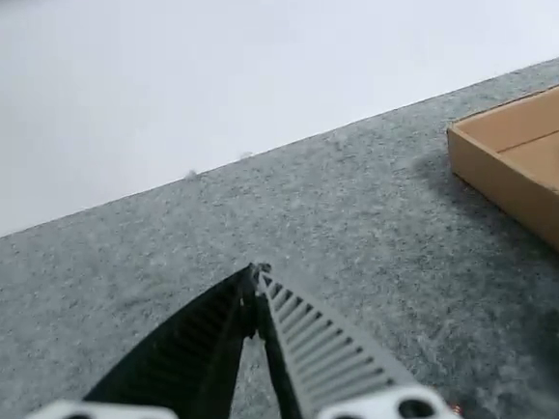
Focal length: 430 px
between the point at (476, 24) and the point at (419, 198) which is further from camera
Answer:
point at (476, 24)
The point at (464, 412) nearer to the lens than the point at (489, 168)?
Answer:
yep
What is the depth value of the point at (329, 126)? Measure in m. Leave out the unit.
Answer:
0.479
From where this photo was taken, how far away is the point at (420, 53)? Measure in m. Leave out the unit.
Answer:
0.455
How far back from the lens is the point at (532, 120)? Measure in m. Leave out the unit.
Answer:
0.355
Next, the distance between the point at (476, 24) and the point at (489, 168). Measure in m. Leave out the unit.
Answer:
0.224
